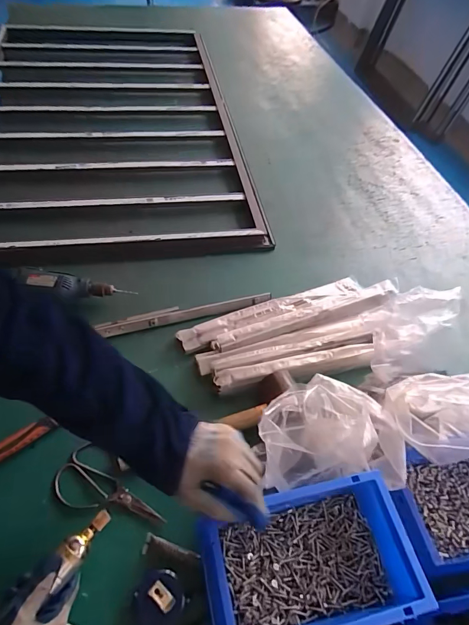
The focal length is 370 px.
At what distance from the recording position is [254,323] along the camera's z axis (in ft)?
2.32

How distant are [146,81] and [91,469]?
4.130ft

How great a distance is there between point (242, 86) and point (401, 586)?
1.59 metres

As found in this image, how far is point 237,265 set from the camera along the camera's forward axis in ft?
2.83

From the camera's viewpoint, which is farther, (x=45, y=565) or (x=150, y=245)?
(x=150, y=245)

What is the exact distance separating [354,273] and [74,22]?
1.47 meters

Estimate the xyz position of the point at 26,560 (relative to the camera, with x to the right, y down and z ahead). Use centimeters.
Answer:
(-29.2, 35.1, 49.7)

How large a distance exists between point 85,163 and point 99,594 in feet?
3.04

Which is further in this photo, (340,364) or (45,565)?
(340,364)

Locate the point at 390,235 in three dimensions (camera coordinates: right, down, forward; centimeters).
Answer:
(39.5, -19.3, 97.0)

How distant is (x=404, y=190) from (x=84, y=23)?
1.34 metres

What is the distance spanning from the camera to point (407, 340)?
68.2 centimetres

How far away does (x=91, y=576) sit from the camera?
47.7 centimetres

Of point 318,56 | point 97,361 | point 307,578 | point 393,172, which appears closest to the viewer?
point 97,361

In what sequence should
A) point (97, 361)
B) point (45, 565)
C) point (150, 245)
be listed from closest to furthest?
point (97, 361) < point (45, 565) < point (150, 245)

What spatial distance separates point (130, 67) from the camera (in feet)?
4.41

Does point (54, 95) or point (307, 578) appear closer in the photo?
point (307, 578)

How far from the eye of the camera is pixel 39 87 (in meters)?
1.19

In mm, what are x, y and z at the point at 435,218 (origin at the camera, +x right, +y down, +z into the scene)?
(538, -249, 1029)

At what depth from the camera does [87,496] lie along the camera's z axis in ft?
1.74

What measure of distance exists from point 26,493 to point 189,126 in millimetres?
1046

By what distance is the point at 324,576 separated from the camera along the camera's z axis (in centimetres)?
46.6

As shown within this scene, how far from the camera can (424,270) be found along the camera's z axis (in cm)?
90.8
